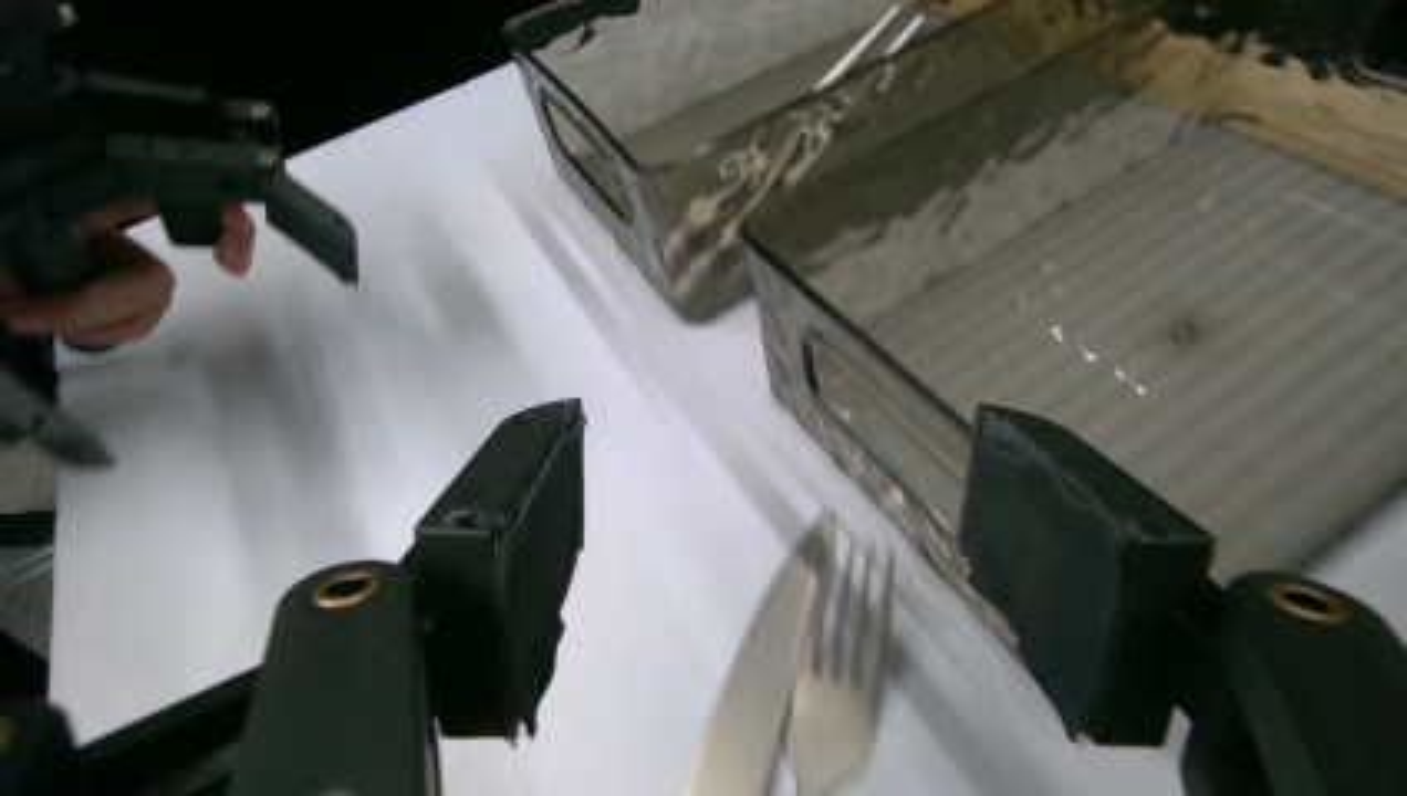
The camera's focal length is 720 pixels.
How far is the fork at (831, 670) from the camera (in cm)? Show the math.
Physical span ≈ 2.3 cm
Edge pixels: (801, 665), (882, 679)
Span in the image = sqrt((882 - 801)^2 + (679 - 665)^2) = 82 px
Depth = focal length * physical span / span in the image = 720 * 2.3 / 82 = 20.2 cm
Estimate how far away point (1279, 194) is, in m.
0.285
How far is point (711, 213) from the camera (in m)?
0.259
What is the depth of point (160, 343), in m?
0.354
